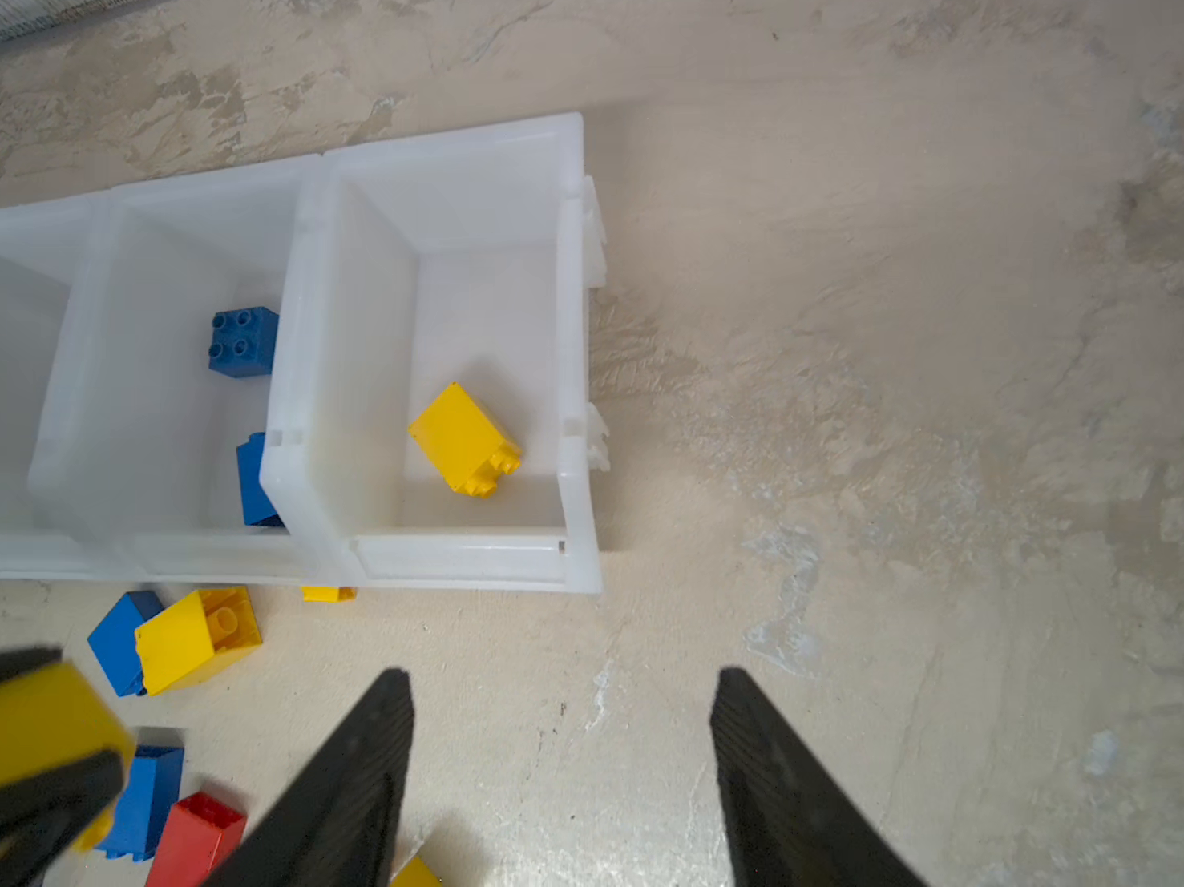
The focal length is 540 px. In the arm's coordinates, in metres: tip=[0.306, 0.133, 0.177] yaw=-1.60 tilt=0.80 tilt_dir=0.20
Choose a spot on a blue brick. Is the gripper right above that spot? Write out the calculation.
Blue brick: at (151, 792)
Spot straight below the gripper: (641, 627)
Error right in the image: about -0.238 m
Error up in the image: about -0.071 m
Image right, in the arm's axes = (cos(yaw), sin(yaw)) = (cos(-1.60), sin(-1.60)) = (-0.029, -1.000)
Image up, in the arm's axes = (-sin(yaw), cos(yaw)) = (1.000, -0.029)
Move = error right * image right + error up * image up = -0.238 * (-0.029, -1.000) + (-0.071) * (1.000, -0.029) = (-0.064, 0.240) m
Goal = tip + move = (0.306, 0.133) + (-0.064, 0.240) = (0.242, 0.373) m
Distance to move = sqrt((-0.064)^2 + 0.240^2) = 0.248 m
Lined up (within 0.02 m)? 0.248 >= 0.02, so no
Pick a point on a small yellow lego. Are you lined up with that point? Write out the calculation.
Small yellow lego: at (456, 434)
Spot straight below the gripper: (641, 627)
Error right in the image: about -0.077 m
Error up in the image: about 0.080 m
Image right, in the arm's axes = (cos(yaw), sin(yaw)) = (cos(-1.60), sin(-1.60)) = (-0.029, -1.000)
Image up, in the arm's axes = (-sin(yaw), cos(yaw)) = (1.000, -0.029)
Move = error right * image right + error up * image up = -0.077 * (-0.029, -1.000) + 0.080 * (1.000, -0.029) = (0.082, 0.075) m
Goal = tip + move = (0.306, 0.133) + (0.082, 0.075) = (0.388, 0.208) m
Distance to move = sqrt(0.082^2 + 0.075^2) = 0.111 m
Lined up (within 0.02 m)? 0.111 >= 0.02, so no
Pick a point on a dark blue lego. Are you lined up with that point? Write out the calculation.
Dark blue lego: at (243, 348)
Spot straight below the gripper: (641, 627)
Error right in the image: about -0.210 m
Error up in the image: about 0.136 m
Image right, in the arm's axes = (cos(yaw), sin(yaw)) = (cos(-1.60), sin(-1.60)) = (-0.029, -1.000)
Image up, in the arm's axes = (-sin(yaw), cos(yaw)) = (1.000, -0.029)
Move = error right * image right + error up * image up = -0.210 * (-0.029, -1.000) + 0.136 * (1.000, -0.029) = (0.142, 0.206) m
Goal = tip + move = (0.306, 0.133) + (0.142, 0.206) = (0.448, 0.339) m
Distance to move = sqrt(0.142^2 + 0.206^2) = 0.250 m
Lined up (within 0.02 m)? 0.250 >= 0.02, so no
